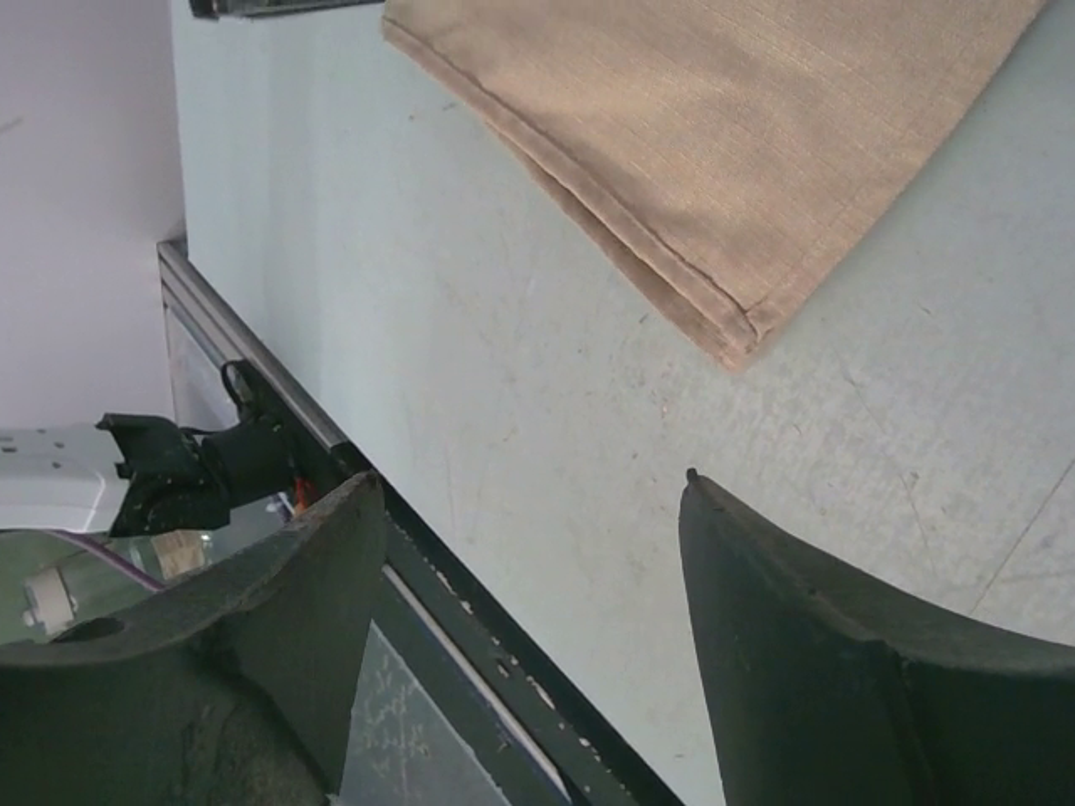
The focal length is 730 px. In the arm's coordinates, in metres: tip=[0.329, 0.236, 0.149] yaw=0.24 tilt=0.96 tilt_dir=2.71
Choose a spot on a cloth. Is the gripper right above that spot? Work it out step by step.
Cloth: at (723, 126)
Going straight down, the gripper lands at: (845, 356)
Offset right in the image ≈ -0.051 m
Offset up in the image ≈ 0.070 m
Image right, in the arm's axes = (cos(yaw), sin(yaw)) = (cos(0.24), sin(0.24)) = (0.971, 0.238)
Image up, in the arm's axes = (-sin(yaw), cos(yaw)) = (-0.238, 0.971)
Move = offset right × image right + offset up × image up = -0.051 × (0.971, 0.238) + 0.070 × (-0.238, 0.971) = (-0.066, 0.056) m
Goal = tip + move = (0.329, 0.236) + (-0.066, 0.056) = (0.263, 0.292) m
Distance to move = √((-0.066)² + 0.056²) = 0.087 m
Lined up (within 0.02 m)? 0.087 ≥ 0.02, so no
